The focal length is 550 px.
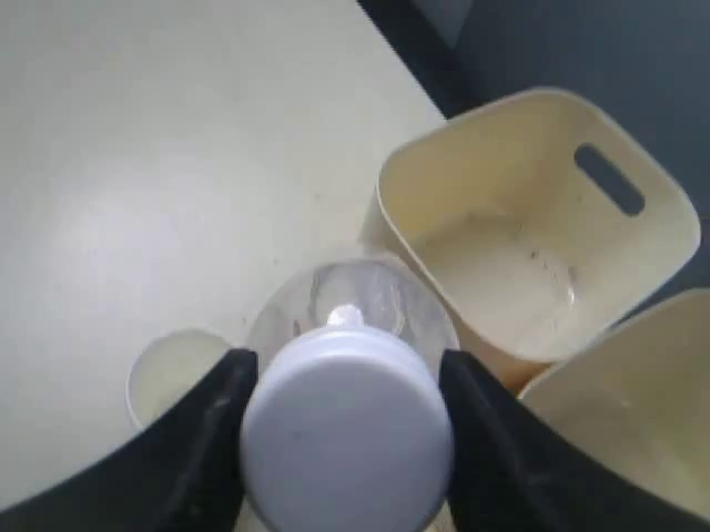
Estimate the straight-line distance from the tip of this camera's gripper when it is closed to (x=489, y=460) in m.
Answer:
0.041

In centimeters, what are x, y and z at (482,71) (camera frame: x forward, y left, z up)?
(98.1, -22.9, 30.6)

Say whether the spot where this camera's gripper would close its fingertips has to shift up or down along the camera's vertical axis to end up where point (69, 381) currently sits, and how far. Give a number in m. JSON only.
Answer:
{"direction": "down", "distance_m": 0.067}

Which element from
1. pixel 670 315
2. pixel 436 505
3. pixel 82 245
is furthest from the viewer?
pixel 82 245

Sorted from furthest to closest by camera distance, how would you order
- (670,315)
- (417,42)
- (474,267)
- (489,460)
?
(417,42) > (474,267) > (670,315) > (489,460)

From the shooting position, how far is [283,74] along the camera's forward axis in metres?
0.613

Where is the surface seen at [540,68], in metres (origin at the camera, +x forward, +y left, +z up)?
(0.878, -0.298, 0.278)

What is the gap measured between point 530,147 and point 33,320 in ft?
1.428

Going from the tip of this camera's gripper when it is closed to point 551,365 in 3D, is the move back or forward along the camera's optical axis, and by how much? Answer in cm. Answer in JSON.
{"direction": "forward", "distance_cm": 20.3}

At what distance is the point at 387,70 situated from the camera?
65.7 cm

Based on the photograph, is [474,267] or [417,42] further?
[417,42]

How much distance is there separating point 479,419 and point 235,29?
0.630 m

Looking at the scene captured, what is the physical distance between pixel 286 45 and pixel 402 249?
1.271 feet

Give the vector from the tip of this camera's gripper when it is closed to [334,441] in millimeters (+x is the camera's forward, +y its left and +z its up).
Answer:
(-40, 2, 3)

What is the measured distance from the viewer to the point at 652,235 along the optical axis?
1.490ft

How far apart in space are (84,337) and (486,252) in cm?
36.1

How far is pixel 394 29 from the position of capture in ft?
3.318

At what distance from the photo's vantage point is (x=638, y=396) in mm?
471

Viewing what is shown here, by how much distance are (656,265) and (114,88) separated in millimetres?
516

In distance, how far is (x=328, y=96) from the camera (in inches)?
24.00

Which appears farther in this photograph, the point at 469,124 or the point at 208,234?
the point at 208,234

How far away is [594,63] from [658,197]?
0.424 meters

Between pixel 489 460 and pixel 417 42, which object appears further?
pixel 417 42

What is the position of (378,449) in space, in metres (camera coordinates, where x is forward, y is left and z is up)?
(0.078, -0.004, -0.030)

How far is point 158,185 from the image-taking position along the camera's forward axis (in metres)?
0.496

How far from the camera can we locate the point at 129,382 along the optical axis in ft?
1.045

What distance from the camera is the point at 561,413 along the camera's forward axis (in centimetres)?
46.1
